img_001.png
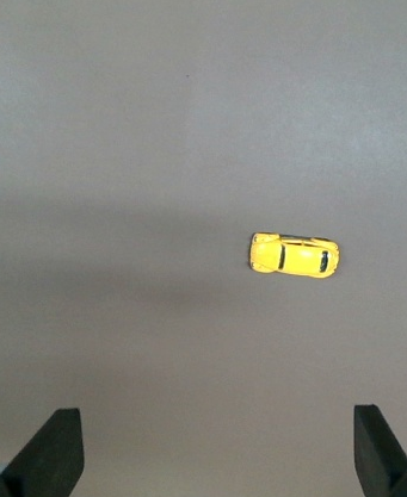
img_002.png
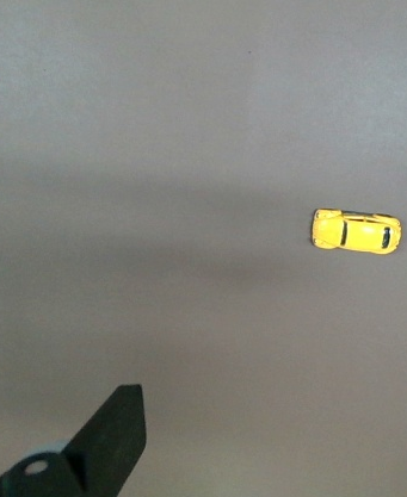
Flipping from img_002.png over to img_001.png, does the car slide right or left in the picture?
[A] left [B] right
[A] left
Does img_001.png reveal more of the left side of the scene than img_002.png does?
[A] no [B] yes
[A] no
